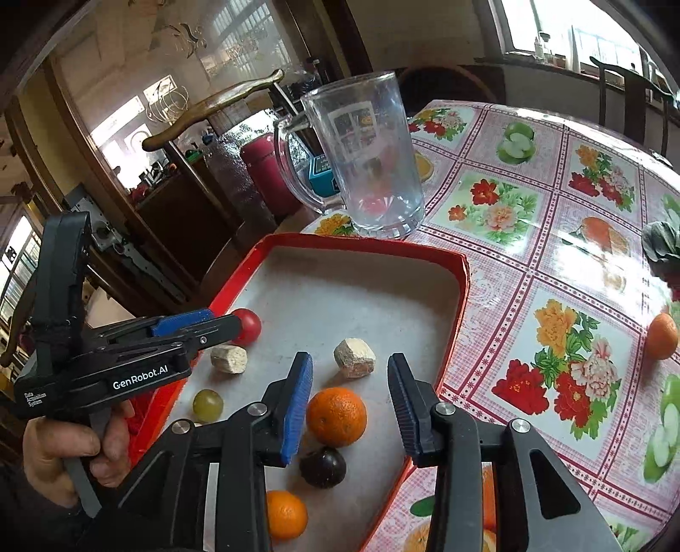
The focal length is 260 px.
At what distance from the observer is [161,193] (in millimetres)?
792

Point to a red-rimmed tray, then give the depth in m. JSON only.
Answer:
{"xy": [361, 244], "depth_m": 0.218}

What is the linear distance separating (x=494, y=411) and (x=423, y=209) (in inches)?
7.54

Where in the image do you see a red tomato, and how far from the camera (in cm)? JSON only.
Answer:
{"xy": [247, 325], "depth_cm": 20.6}

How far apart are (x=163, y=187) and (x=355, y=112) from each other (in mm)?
998

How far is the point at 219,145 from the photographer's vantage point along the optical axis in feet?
1.626

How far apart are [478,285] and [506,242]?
58 millimetres

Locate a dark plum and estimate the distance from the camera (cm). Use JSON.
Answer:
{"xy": [323, 466], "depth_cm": 12.2}

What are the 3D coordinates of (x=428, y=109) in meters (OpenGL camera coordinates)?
(0.130, 0.291, -0.327)

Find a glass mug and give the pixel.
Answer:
(366, 157)

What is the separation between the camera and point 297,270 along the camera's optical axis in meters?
0.255

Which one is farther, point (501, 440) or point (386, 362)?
point (386, 362)

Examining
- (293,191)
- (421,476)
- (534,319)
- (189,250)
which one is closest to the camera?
(421,476)

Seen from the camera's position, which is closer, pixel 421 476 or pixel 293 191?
pixel 421 476

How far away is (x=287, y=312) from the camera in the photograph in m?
0.229

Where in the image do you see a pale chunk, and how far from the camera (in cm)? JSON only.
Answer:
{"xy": [354, 358], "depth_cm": 15.7}

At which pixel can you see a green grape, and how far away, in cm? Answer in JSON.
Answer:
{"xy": [207, 406], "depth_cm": 17.1}

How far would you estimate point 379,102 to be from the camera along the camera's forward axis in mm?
155

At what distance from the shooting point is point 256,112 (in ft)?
1.818

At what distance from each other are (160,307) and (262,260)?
3.469 feet

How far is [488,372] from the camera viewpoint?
5.75 inches

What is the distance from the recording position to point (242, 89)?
50.1cm

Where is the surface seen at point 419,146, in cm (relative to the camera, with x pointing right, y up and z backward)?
(9.2, 18.7, -28.8)
